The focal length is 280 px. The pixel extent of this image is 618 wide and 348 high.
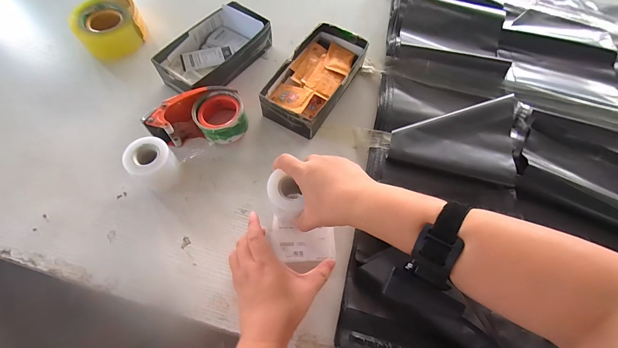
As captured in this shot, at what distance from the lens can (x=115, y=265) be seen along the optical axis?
39.3 centimetres

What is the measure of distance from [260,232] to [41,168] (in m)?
0.38

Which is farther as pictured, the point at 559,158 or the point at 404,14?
the point at 404,14

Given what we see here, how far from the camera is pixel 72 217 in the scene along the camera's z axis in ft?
1.37

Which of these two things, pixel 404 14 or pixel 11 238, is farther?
pixel 404 14

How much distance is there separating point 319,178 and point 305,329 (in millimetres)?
206

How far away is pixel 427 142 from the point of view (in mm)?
454

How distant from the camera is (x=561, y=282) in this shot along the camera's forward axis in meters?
0.20

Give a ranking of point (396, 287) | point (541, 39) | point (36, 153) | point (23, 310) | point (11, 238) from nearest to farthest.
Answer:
point (396, 287) → point (11, 238) → point (36, 153) → point (541, 39) → point (23, 310)

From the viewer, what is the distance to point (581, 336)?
199mm

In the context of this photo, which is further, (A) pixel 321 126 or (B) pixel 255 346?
(A) pixel 321 126

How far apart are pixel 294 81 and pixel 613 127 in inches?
23.02

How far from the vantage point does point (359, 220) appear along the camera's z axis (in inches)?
11.35

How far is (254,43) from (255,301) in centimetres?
45.5

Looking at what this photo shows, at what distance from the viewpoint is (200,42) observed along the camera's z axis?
0.55 metres

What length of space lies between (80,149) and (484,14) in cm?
84.0

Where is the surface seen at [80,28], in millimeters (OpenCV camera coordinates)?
(-429, -273, 524)

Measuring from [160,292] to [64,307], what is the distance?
3.798 ft

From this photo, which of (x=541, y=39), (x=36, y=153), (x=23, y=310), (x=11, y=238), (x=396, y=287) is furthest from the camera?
(x=23, y=310)

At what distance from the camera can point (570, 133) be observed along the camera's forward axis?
0.49m

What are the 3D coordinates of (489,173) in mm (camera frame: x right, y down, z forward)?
(287, -1, 446)

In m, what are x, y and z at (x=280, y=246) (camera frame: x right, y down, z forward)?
(-0.041, 0.104, 0.399)

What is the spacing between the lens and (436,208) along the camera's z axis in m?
0.26
